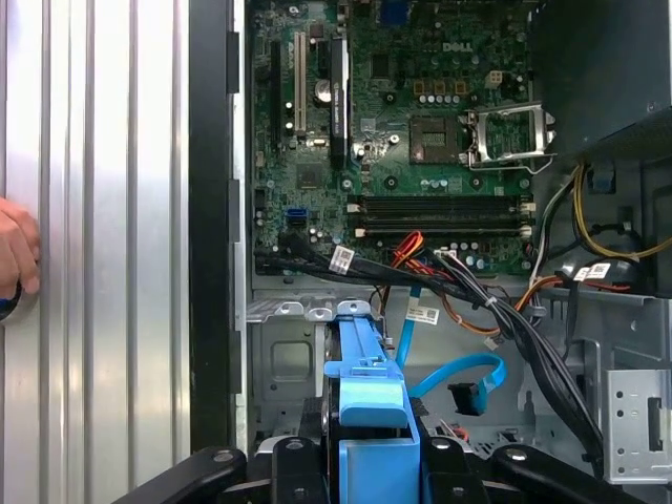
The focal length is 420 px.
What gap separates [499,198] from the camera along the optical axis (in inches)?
14.15

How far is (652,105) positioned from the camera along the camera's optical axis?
0.24m

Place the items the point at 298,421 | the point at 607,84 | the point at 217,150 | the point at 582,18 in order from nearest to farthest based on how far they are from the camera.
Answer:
the point at 217,150 → the point at 607,84 → the point at 582,18 → the point at 298,421

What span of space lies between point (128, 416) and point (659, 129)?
0.47 metres

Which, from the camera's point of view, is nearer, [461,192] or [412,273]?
[412,273]

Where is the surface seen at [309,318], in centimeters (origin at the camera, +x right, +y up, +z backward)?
(-1.3, -3.3, -22.0)

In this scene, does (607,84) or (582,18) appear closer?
(607,84)

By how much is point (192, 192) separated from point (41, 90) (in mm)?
292

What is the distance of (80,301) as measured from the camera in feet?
1.24

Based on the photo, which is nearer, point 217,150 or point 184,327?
point 217,150

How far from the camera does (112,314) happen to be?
1.237 ft

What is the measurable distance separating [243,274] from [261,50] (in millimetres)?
246

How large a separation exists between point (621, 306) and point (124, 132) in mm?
417

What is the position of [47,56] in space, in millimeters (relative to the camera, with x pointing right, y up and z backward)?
(-263, 185, -380)

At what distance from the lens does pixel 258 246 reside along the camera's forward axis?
358 mm

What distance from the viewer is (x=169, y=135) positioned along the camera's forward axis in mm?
382

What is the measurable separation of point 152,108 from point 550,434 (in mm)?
453

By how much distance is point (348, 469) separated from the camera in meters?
0.11

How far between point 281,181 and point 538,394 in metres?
0.27

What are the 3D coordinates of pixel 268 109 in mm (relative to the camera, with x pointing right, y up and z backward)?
(-57, 128, -363)

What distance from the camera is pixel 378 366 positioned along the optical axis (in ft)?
0.44

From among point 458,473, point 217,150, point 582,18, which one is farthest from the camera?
point 582,18

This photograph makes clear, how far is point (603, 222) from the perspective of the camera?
0.38m
